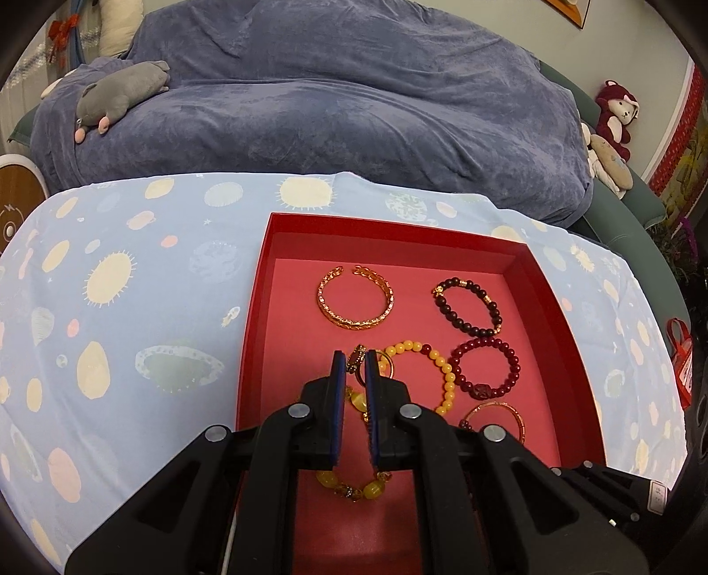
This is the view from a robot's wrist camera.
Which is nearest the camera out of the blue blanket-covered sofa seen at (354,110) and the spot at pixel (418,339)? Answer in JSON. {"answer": "spot at pixel (418,339)"}
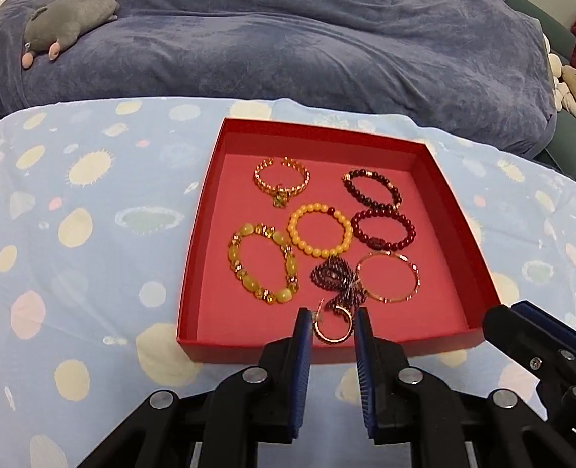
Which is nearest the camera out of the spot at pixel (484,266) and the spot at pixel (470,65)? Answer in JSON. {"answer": "spot at pixel (484,266)"}
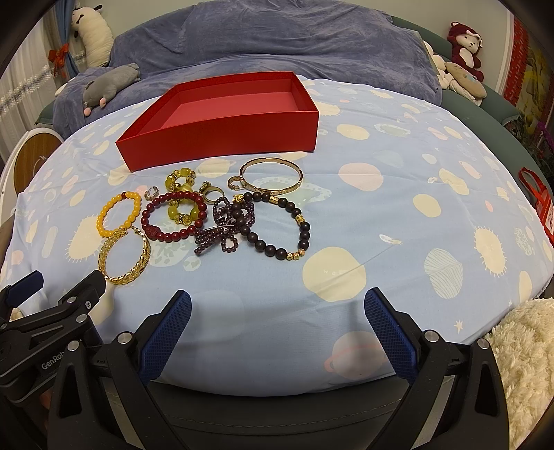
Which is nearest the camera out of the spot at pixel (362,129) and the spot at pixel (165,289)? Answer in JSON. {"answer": "spot at pixel (165,289)"}
